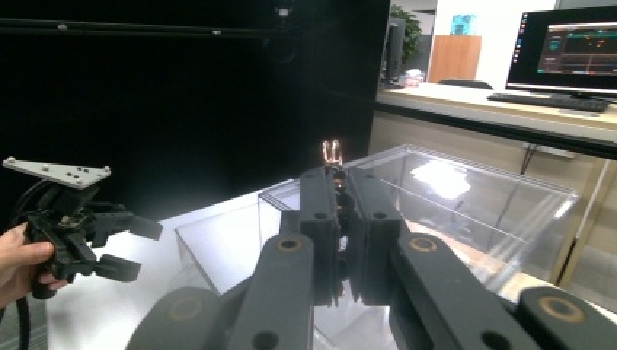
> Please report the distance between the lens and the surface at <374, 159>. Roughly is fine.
1ft
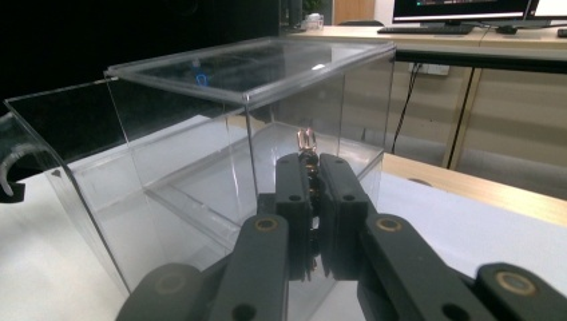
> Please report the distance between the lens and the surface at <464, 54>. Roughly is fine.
3ft
